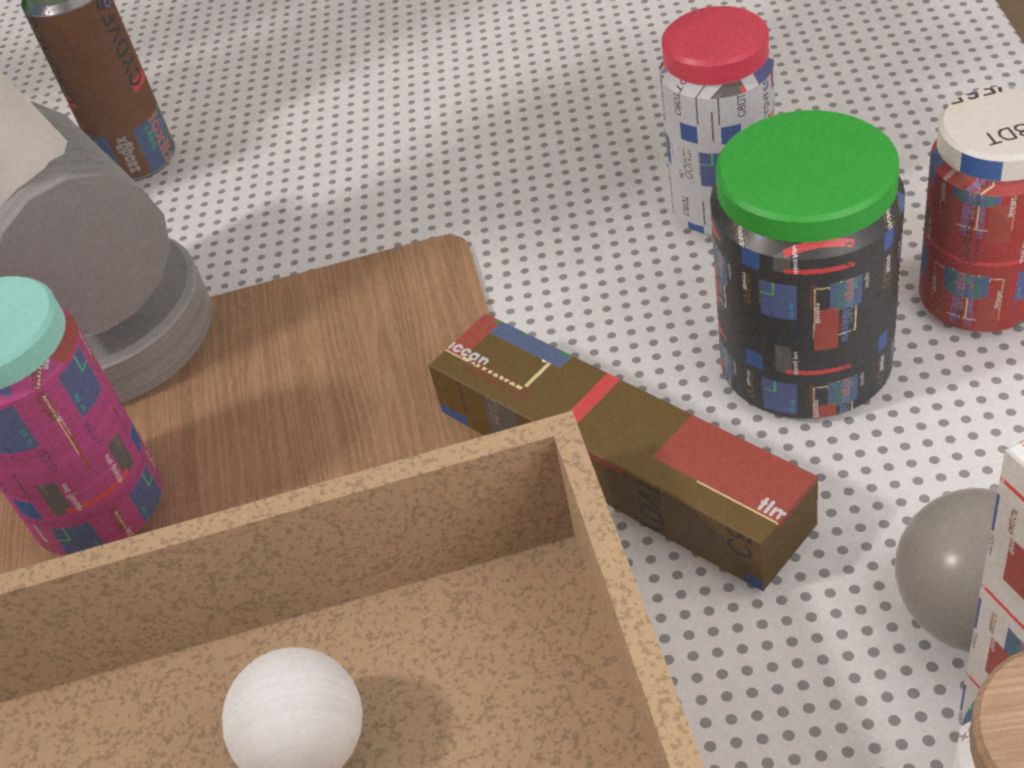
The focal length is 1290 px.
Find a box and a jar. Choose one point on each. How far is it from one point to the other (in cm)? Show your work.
Box: pixel (638, 449), depth ≈ 59.1 cm
Jar: pixel (807, 261), depth ≈ 55.8 cm
Offset in the image plane ≈ 10.8 cm
Depth offset = 59.1 - 55.8 = 3.3 cm
Total distance = √(offset in the image plane² + depth offset²) = √(10.8² + 3.3²) = 11.3 cm
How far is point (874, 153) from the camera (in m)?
0.57
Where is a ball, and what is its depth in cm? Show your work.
Position in the image: (292, 712)
Opposite edges: (224, 707), (361, 707)
Span in the image = 361 - 224 = 137 px
Actual span ≈ 5.4 cm
Depth = focal length × actual span / span in the image = 1290 × 5.4 / 137 = 50.8 cm
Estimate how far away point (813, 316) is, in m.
0.58
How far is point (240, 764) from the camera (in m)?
0.51
